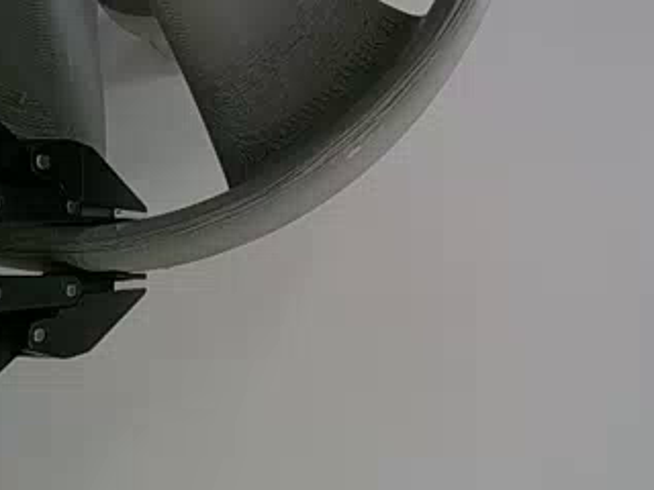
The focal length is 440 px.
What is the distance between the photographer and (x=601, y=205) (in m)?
0.260

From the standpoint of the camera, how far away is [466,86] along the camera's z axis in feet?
0.870

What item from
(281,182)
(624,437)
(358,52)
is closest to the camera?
(281,182)

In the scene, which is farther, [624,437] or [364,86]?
[624,437]

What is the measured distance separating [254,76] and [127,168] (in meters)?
0.154

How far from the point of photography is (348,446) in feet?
0.820

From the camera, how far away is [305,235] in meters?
0.258

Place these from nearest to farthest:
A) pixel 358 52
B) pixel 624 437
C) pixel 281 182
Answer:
pixel 281 182, pixel 358 52, pixel 624 437

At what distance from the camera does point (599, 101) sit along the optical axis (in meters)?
0.265

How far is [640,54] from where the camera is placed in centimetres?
26.7

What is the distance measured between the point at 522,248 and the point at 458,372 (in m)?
0.081

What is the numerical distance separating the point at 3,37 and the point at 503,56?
0.250 m

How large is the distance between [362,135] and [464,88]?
17.7 centimetres

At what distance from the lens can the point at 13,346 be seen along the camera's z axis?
0.108m

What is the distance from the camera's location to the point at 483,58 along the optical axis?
0.266m

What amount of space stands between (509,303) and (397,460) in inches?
4.37

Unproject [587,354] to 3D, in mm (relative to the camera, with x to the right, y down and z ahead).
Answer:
(151, 63, 254)

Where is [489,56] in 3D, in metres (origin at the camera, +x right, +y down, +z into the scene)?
(0.098, -0.114, 0.266)

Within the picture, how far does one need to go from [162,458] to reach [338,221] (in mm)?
170

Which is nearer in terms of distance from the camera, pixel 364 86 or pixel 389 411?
pixel 364 86

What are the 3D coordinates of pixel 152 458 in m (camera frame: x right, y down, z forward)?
(-0.100, 0.123, 0.249)

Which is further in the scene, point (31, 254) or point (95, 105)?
point (95, 105)

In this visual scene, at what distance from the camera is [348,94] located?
5.40 inches
